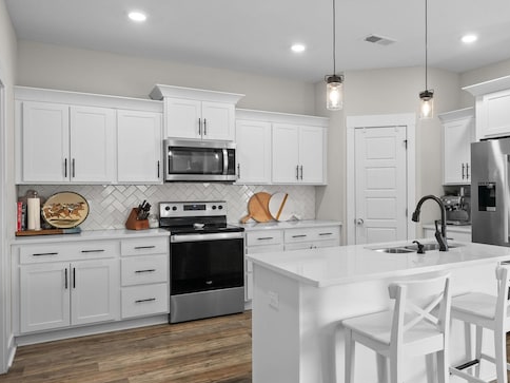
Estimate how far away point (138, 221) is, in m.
4.500
